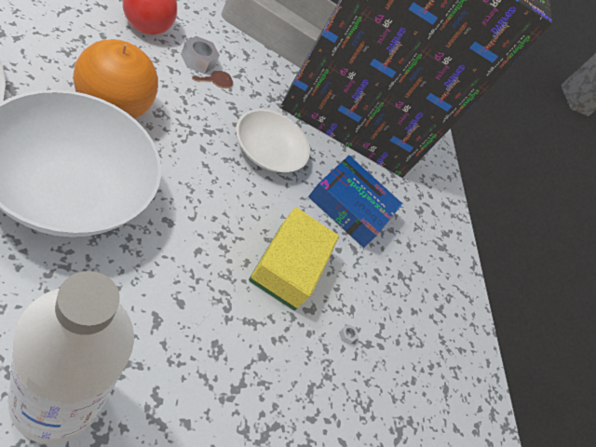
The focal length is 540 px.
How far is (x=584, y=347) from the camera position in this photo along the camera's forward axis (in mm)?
2117

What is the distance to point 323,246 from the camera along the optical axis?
0.554 m

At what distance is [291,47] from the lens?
74.2 cm

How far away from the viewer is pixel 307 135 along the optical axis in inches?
27.24

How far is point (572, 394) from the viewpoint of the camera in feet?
6.404

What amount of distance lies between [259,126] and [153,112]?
12.5 cm

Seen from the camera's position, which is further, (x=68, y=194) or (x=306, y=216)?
(x=306, y=216)

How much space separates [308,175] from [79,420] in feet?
1.262

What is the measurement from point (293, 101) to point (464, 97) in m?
0.206

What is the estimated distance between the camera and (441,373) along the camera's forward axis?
1.905ft

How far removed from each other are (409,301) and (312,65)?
0.972ft

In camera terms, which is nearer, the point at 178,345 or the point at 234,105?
the point at 178,345

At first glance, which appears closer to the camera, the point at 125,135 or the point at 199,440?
the point at 199,440

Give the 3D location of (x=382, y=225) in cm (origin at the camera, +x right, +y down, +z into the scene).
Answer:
(9.6, 0.3, 61.8)

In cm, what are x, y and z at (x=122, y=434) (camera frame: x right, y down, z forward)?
(-13.5, 16.2, 41.7)

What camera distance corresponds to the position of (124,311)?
33.1 cm

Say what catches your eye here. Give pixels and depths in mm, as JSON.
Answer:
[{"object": "bowl", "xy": [272, 141], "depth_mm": 653}, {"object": "sponge", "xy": [294, 259], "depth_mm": 529}, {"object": "bottle", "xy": [68, 358], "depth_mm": 287}]

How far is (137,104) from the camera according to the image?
1.760 feet
